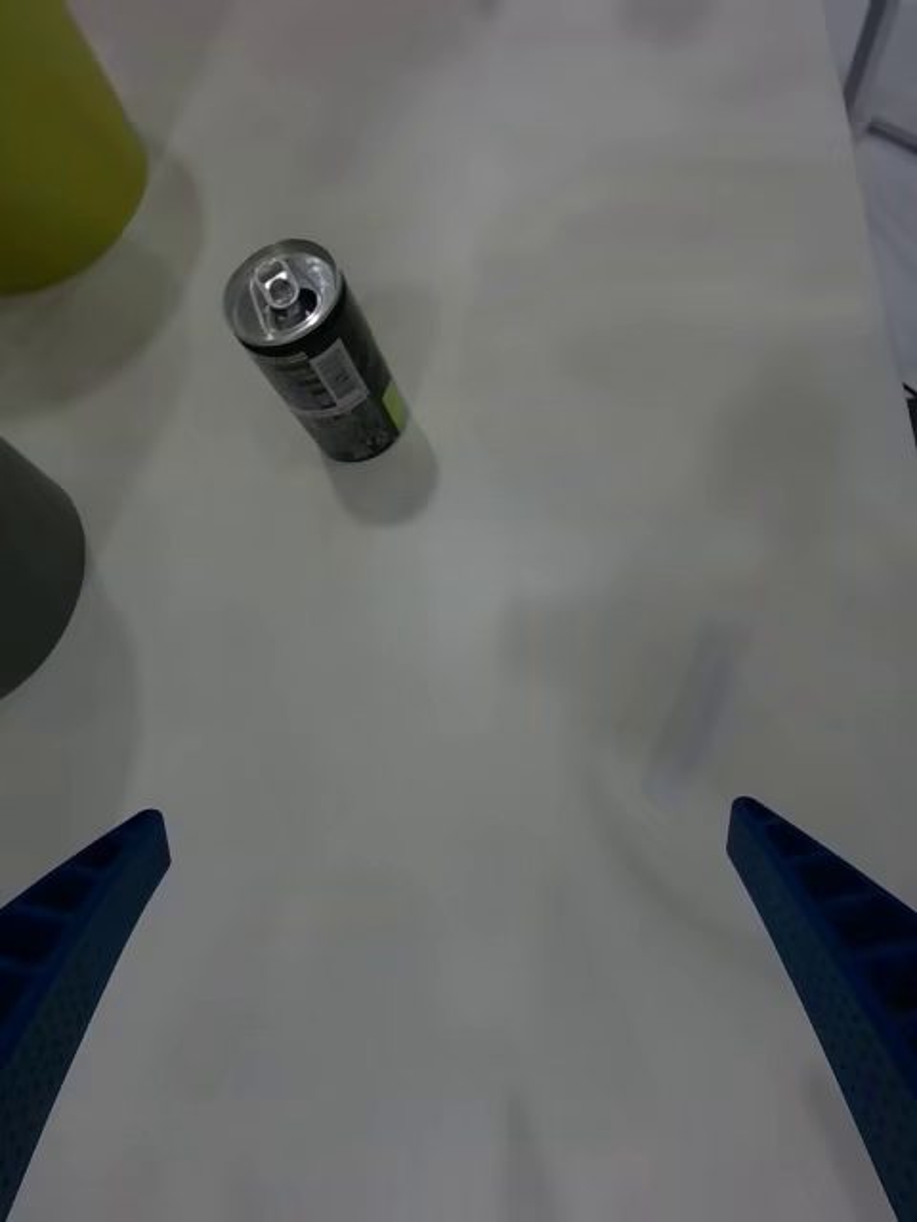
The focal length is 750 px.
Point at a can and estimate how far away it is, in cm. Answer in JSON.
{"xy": [297, 316], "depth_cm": 30.6}
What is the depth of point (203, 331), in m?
0.446
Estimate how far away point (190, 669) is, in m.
0.381
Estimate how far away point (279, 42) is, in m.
0.509
